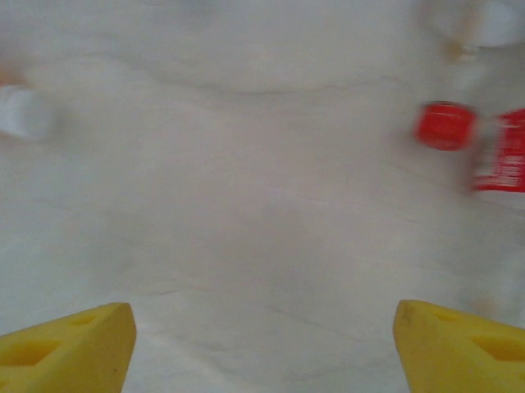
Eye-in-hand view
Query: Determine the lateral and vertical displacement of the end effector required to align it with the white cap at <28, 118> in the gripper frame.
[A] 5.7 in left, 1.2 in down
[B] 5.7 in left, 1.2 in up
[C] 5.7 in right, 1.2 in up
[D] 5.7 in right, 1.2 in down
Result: B
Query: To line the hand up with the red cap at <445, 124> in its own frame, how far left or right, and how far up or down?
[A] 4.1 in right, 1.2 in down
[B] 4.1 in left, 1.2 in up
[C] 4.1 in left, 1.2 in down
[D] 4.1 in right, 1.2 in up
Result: D
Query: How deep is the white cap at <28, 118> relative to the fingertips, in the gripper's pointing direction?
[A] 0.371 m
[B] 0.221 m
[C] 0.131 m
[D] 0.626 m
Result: C
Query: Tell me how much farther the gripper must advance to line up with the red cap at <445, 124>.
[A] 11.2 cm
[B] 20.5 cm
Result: A
